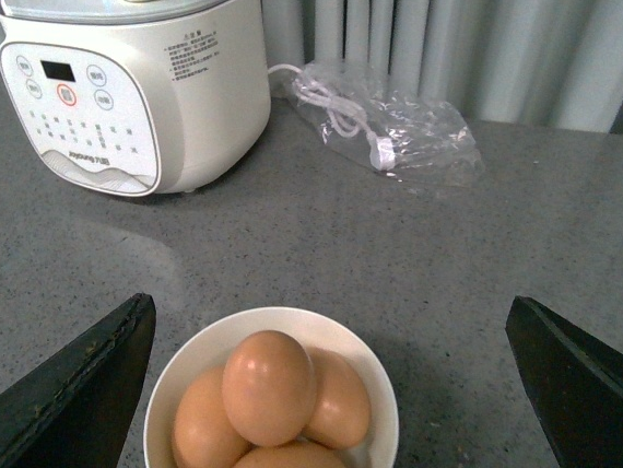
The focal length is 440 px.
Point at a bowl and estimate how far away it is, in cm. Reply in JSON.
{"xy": [212, 344], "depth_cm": 24.1}
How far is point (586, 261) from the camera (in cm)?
33.8
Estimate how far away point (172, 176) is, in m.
0.378
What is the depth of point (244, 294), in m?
0.325
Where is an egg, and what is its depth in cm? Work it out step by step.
Pixel: (268, 375)
Opposite edges: (268, 330), (268, 445)
Span in pixels = 445 - 330 = 115 px
True span ~ 5.0 cm
Depth = focal length * true span / span in pixels = 440 * 5.0 / 115 = 19.1 cm
